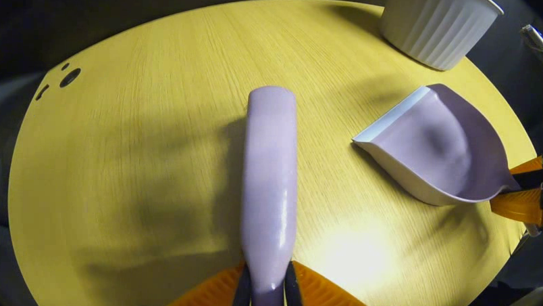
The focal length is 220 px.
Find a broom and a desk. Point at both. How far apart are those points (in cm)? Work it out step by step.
Broom: pixel (269, 177), depth ≈ 13.4 cm
Desk: pixel (142, 144), depth ≈ 20.5 cm
Difference in the image plane ≈ 14.4 cm
Depth difference = 20.5 − 13.4 = 7.1 cm
Distance = √(difference in the image plane² + depth difference²) = √(14.4² + 7.1²) = 16.1 cm
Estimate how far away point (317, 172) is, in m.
0.21
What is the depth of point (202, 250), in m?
0.18
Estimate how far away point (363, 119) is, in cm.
23.7
